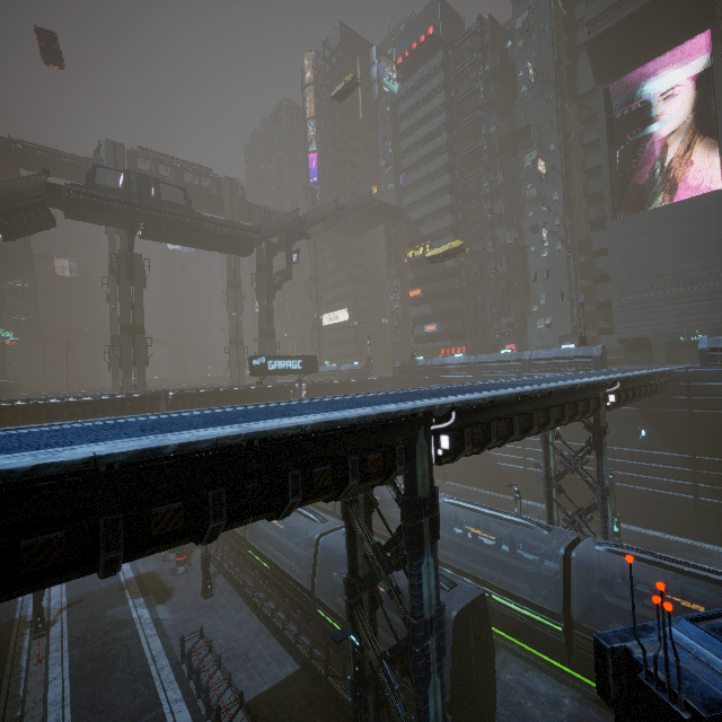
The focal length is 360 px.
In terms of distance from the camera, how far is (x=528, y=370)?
112 ft

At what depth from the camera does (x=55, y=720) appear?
45.8ft

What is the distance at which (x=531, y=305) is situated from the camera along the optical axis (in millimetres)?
45750

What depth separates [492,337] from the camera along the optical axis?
50.1 metres

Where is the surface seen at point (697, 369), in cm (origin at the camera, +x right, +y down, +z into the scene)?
(2317, 58, 2484)

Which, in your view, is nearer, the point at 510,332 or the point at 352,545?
the point at 352,545

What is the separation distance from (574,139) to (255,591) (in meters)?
65.3

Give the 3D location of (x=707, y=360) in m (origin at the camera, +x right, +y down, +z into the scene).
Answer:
(23.74, -0.04, 24.70)

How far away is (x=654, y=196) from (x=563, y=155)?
679 inches

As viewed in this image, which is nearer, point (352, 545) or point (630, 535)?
point (352, 545)

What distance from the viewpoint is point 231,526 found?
6.00 m

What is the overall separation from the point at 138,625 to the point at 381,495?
1571cm

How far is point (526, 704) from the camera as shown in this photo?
48.6 feet

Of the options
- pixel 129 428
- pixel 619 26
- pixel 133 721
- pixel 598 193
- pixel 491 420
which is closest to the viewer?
pixel 129 428

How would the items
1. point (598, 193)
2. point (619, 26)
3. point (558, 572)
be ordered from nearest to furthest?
point (558, 572), point (619, 26), point (598, 193)

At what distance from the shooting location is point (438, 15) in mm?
52500

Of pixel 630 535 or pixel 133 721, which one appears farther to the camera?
pixel 630 535

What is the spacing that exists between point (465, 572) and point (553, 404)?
34.6 feet

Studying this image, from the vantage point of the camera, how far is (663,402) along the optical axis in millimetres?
26203

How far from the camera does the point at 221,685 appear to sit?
14031mm

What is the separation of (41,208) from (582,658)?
157 feet

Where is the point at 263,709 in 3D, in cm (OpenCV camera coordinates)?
(-379, 1351, 1402)

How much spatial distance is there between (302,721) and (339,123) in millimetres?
88966
